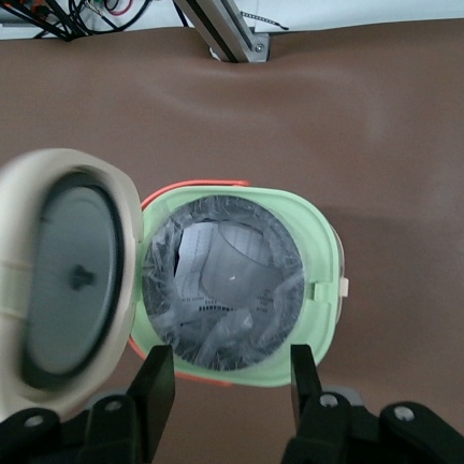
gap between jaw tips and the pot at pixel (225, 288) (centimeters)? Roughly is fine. 10
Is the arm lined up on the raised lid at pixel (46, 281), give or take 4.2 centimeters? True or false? false
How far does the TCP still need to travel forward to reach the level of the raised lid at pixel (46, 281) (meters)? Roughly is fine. 0.04
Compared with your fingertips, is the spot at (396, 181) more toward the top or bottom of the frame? top
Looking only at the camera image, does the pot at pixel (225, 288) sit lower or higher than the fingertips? higher
